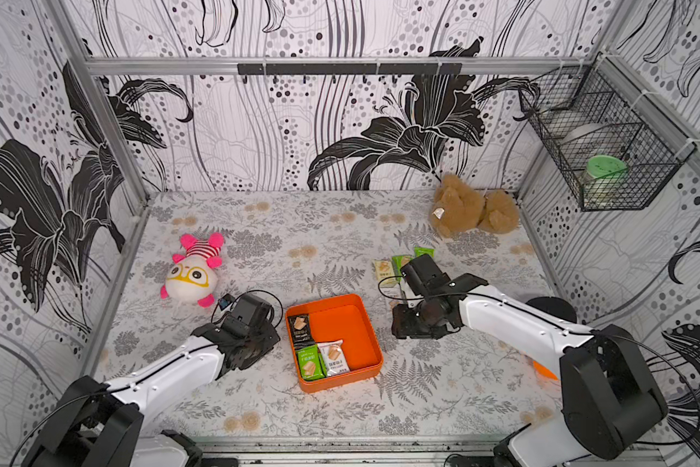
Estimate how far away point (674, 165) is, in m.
0.710
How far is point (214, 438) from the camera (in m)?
0.809
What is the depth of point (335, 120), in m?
1.087
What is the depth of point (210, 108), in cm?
104.8
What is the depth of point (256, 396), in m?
0.857
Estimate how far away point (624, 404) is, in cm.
45.4
